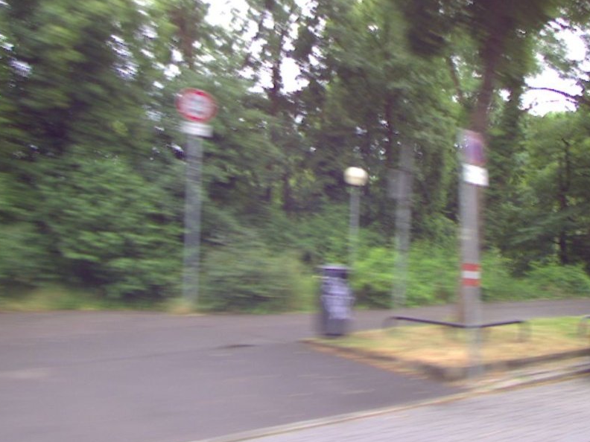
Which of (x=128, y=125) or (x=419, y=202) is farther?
(x=419, y=202)

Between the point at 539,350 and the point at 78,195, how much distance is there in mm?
11639

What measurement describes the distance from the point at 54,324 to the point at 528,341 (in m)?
7.15

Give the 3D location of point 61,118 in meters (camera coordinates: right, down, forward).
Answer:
(-6.20, -2.59, 19.46)

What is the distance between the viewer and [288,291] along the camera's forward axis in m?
14.9

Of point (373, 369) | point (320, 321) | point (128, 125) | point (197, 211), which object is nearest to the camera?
point (373, 369)

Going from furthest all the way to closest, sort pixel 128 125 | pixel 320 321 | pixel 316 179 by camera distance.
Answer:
pixel 316 179 → pixel 128 125 → pixel 320 321

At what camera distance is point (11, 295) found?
646 inches

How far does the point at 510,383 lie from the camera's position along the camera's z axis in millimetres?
9027

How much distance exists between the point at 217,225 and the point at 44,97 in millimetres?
6534

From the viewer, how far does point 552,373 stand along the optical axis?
9.76 m

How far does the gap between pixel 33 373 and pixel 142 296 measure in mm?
12045

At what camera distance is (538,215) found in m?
31.3

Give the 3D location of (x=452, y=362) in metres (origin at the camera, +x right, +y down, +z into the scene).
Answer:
(1.92, 1.67, 9.05)

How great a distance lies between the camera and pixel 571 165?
32937mm

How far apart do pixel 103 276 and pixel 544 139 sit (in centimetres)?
2057

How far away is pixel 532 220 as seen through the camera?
31.8 m

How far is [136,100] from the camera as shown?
19632 mm

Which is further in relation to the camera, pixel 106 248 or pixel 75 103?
pixel 75 103

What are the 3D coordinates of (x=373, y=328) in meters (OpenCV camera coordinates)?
(1.22, 1.63, 11.59)

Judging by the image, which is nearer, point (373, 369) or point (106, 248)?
point (373, 369)

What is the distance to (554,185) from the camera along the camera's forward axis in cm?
3436

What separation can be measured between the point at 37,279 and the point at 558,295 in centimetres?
1472
